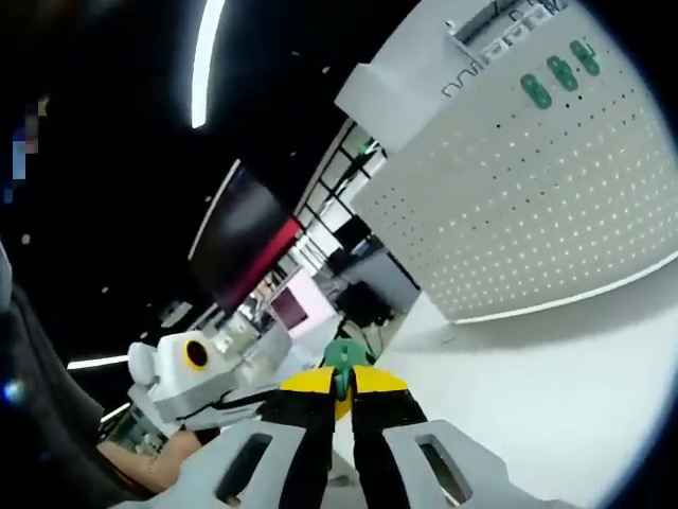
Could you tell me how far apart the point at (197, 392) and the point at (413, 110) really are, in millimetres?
It's about 2846 millimetres.
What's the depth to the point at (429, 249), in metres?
I'd estimate 0.398 metres.
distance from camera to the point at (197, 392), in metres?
Depth: 0.123 metres.
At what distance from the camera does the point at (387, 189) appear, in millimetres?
372 millimetres from the camera.
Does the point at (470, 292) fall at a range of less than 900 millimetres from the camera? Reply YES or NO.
YES
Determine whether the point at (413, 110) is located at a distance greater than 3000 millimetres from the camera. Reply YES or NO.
NO
